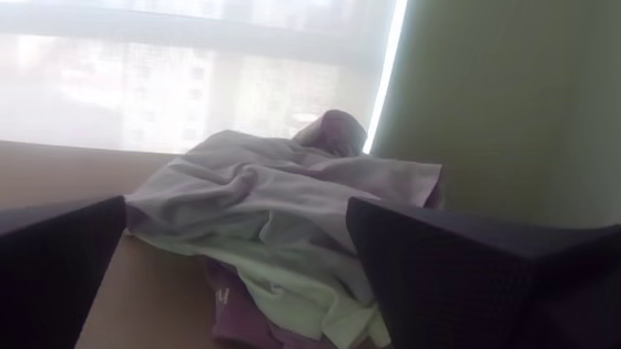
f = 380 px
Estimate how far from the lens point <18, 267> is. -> 0.054 m, roughly.
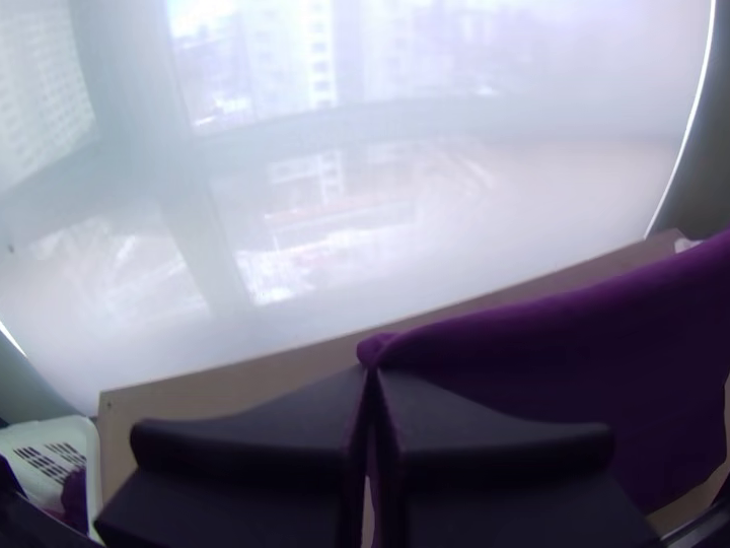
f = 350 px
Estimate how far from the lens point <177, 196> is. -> 0.456 m, roughly.
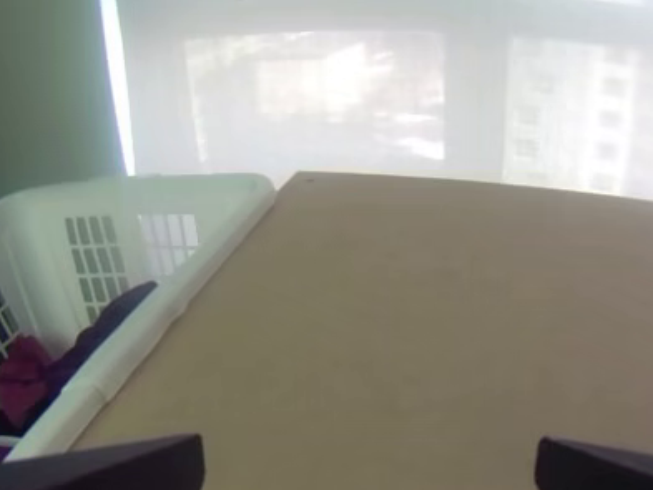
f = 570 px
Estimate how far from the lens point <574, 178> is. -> 0.724 m, roughly.
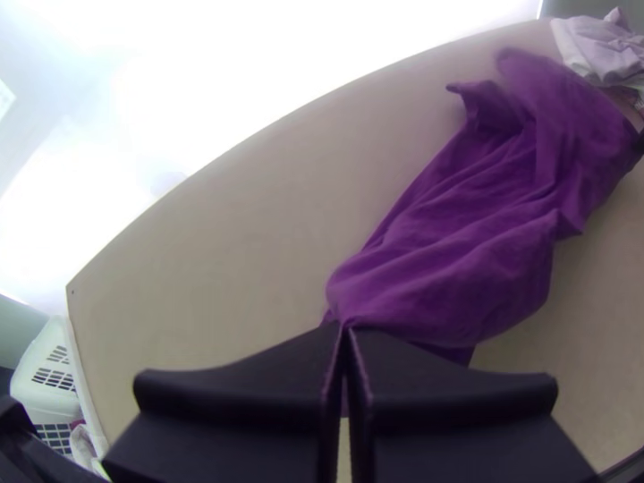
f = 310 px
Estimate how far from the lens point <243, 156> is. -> 0.402 m, roughly.
